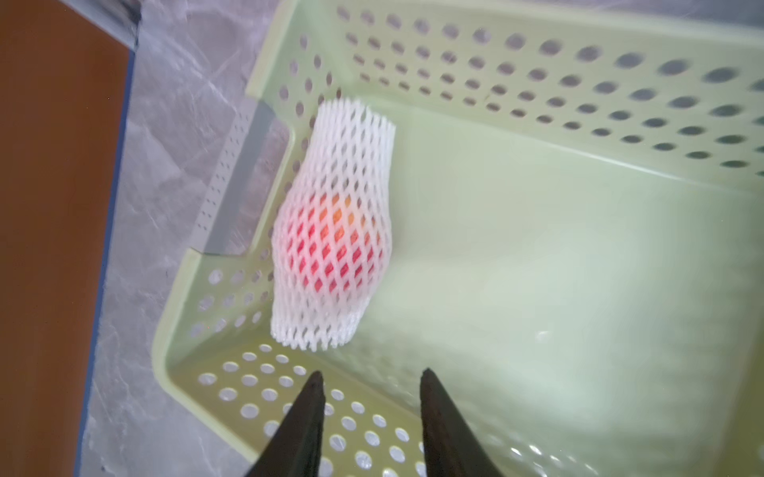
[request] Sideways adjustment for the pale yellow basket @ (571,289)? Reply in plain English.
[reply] The left/right gap between the gripper fingers and the pale yellow basket measures 12.1 centimetres right.
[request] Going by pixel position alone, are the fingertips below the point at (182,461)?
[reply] No.
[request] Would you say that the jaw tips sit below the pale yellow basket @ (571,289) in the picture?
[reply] Yes.
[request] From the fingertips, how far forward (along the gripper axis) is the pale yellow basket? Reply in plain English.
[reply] Moving straight along its axis, the tool tip reaches the level of the pale yellow basket after 6.8 centimetres.
